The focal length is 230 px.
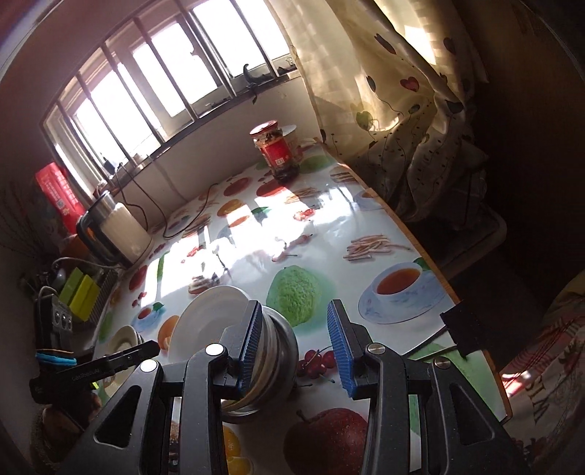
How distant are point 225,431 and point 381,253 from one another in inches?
10.99

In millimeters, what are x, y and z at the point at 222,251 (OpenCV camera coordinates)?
(-131, 6, 410)

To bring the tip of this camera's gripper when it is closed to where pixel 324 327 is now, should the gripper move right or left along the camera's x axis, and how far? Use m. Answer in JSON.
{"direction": "right", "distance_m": 0.033}

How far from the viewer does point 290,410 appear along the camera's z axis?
7.01 inches

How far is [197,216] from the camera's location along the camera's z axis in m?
0.585

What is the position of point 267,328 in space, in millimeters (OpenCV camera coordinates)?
(-19, 60, 160)

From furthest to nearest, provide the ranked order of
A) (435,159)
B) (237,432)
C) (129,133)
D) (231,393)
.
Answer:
1. (129,133)
2. (435,159)
3. (237,432)
4. (231,393)

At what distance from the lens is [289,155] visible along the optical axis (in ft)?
1.536

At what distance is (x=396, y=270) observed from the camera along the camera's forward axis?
235mm

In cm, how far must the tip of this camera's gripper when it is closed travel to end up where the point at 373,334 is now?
11.6

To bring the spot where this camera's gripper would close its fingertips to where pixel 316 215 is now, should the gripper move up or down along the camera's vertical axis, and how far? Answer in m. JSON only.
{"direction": "up", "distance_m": 0.091}

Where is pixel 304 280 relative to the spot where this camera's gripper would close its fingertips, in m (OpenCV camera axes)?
(0.014, 0.004, 0.156)

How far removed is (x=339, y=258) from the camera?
11.19 inches

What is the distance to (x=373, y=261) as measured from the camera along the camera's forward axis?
0.846 ft

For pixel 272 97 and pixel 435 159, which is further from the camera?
pixel 272 97

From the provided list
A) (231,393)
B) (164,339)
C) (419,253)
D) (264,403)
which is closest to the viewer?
(231,393)

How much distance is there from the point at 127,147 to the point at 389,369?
89.3 centimetres

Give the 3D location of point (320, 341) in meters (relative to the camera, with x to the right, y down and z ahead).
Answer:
(0.029, 0.097, 0.220)

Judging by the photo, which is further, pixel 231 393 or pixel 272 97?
pixel 272 97

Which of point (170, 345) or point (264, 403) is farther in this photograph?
point (170, 345)

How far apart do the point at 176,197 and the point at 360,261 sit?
2.299ft

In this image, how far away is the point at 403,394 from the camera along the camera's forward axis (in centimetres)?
5.1

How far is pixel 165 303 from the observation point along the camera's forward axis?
38.0 centimetres

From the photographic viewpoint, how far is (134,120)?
0.532 m

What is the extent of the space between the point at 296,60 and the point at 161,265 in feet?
2.097

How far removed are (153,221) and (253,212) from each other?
53.4 cm

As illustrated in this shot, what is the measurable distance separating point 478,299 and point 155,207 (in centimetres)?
125.2
